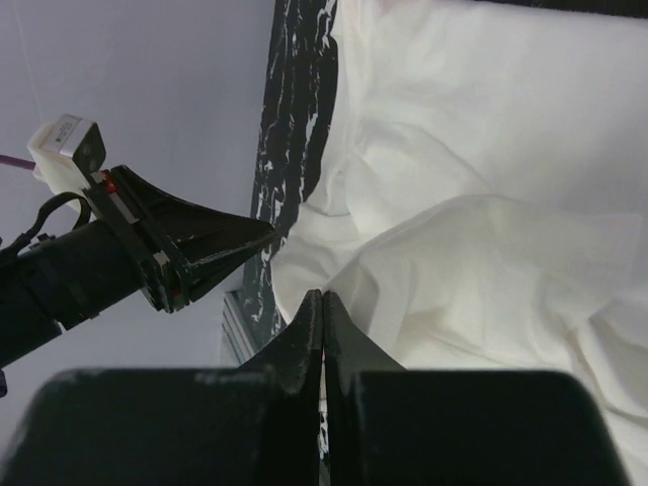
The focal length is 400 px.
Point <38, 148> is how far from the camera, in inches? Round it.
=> 11 inches
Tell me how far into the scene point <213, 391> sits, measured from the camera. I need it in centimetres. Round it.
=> 3 centimetres
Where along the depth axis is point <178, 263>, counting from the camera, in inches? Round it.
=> 10 inches
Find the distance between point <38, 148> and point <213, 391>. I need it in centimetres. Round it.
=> 31 centimetres
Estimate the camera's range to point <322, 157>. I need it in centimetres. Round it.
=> 33 centimetres
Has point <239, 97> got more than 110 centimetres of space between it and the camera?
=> No
